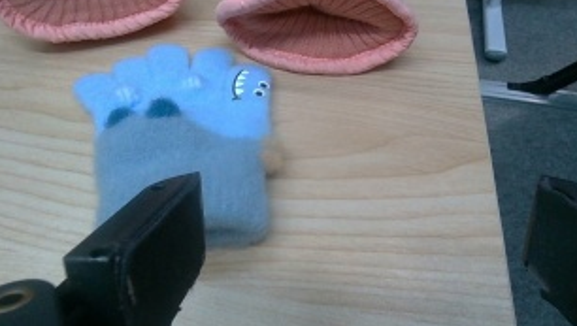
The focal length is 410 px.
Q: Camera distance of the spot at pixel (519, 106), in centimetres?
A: 113.6 centimetres
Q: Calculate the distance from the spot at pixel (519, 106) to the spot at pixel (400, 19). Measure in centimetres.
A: 112.7 centimetres
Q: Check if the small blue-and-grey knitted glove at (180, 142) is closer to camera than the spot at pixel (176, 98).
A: yep
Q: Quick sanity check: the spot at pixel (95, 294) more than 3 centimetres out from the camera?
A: yep
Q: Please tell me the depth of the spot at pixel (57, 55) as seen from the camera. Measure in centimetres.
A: 23.9 centimetres
